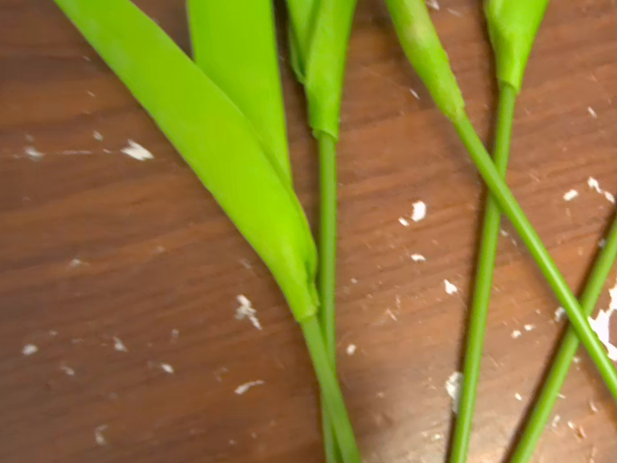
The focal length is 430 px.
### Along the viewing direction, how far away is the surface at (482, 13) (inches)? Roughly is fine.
6 in

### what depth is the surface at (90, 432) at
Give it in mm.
120 mm

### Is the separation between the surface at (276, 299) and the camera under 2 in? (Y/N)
N

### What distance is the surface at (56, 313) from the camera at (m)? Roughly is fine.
0.12 m

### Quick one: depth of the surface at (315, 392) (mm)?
123 mm

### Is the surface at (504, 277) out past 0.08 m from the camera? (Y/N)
Y

